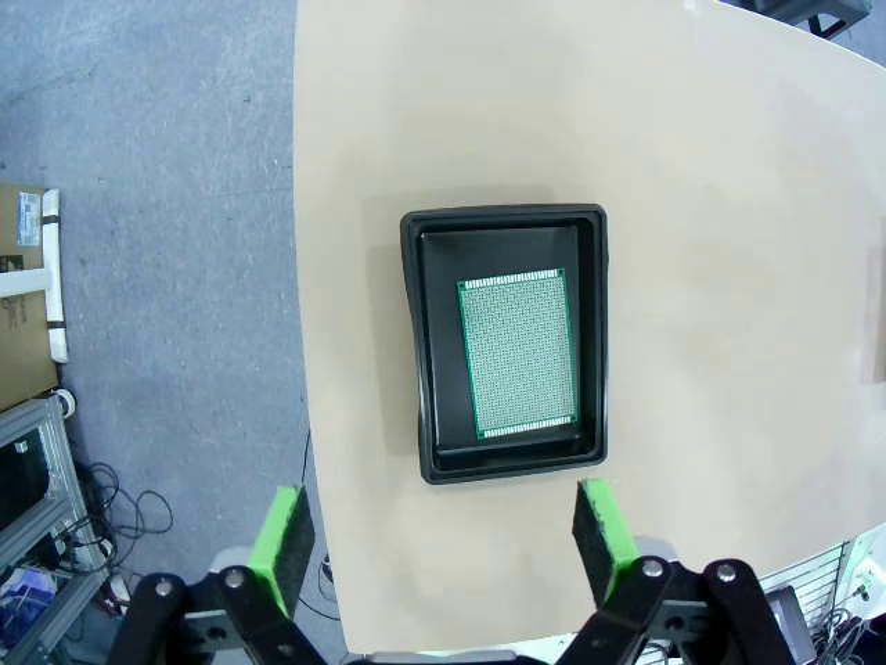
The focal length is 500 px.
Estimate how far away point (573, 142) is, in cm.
34.2
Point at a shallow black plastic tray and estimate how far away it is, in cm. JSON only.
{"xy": [453, 245], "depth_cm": 34.2}
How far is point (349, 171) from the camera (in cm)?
32.9
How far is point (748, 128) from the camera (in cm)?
35.3
